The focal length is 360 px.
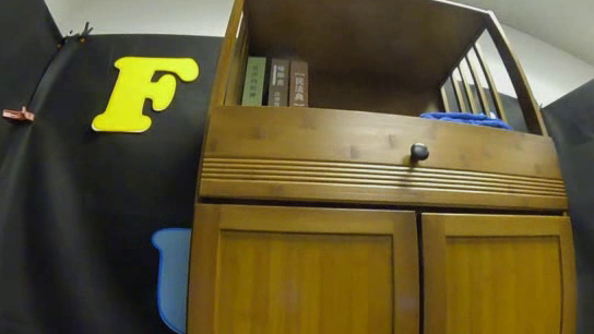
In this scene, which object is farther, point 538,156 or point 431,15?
point 431,15

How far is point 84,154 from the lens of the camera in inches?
32.27

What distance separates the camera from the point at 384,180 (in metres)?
0.446

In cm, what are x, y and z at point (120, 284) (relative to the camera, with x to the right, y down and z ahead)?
(-42.0, 30.3, 70.5)

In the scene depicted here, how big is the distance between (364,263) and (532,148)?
0.366m

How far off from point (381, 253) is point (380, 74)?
73.1 cm

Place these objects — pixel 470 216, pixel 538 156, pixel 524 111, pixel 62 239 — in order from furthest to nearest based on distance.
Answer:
pixel 62 239 > pixel 524 111 > pixel 538 156 > pixel 470 216

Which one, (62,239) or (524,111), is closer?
(524,111)

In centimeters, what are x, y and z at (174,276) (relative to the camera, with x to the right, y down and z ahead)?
(-28.6, 28.1, 73.2)

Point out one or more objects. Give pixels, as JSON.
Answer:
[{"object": "blue cloth", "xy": [464, 118]}]

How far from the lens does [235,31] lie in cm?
60.9

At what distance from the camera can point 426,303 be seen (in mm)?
381

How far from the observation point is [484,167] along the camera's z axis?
466 millimetres

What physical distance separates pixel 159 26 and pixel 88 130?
46.06 inches

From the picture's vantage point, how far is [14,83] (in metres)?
0.758

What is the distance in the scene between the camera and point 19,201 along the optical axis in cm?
71.0

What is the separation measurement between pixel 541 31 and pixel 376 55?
2304mm

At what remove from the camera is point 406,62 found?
92.1 cm
